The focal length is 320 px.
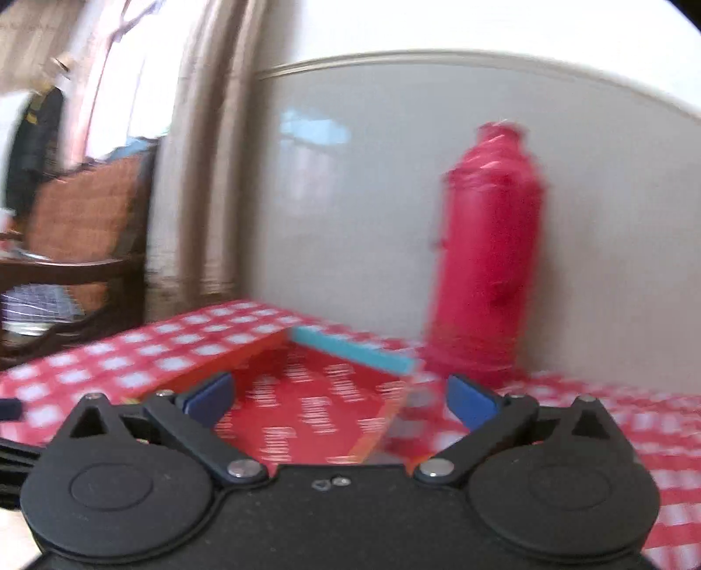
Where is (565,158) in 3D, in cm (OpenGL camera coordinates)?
(37.6, 23.2, -41.6)

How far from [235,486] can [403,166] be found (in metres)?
0.581

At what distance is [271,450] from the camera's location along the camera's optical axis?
258mm

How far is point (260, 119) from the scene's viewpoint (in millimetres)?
668

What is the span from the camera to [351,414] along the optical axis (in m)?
0.330

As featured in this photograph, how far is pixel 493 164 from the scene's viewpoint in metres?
0.351

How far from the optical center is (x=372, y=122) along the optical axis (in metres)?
0.558

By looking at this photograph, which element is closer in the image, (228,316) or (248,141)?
(228,316)

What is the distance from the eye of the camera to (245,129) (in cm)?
68.9

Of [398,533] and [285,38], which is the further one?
[285,38]

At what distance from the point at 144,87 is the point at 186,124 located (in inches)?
37.09

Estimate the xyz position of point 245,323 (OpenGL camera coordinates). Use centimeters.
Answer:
(-16.6, -4.4, -54.6)

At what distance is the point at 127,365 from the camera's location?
34.4cm

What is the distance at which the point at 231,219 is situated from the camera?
67.6cm

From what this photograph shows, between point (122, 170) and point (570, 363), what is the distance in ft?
3.866

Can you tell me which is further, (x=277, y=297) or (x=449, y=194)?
(x=277, y=297)

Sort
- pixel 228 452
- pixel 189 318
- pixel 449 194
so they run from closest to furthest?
pixel 228 452 < pixel 449 194 < pixel 189 318

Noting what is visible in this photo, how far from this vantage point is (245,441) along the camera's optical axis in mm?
264

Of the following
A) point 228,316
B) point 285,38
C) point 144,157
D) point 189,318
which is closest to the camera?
point 189,318

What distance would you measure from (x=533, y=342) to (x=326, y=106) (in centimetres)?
60.1

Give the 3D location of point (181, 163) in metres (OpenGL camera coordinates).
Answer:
(-0.336, 0.281, -0.585)

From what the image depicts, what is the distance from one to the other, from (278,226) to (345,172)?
0.189 m

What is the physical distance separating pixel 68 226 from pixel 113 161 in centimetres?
35.4
